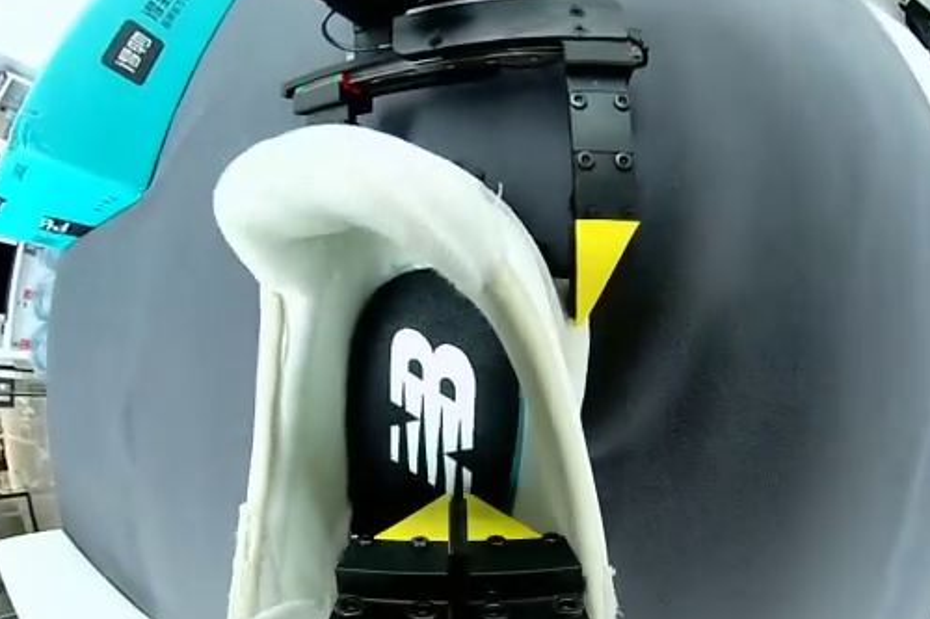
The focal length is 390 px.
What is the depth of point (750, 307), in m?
0.130
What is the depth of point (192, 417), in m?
0.202
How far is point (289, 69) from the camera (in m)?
0.205
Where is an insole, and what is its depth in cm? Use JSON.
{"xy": [432, 380], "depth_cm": 12.3}
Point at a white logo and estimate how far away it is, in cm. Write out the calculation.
Pixel: (445, 413)
Opposite edges: (433, 348), (433, 484)
Apparent span = 484 - 348 = 136 px
Physical span ≈ 4.4 cm
Distance from the camera = focal length × physical span / apparent span = 390 × 4.4 / 136 = 12.6 cm
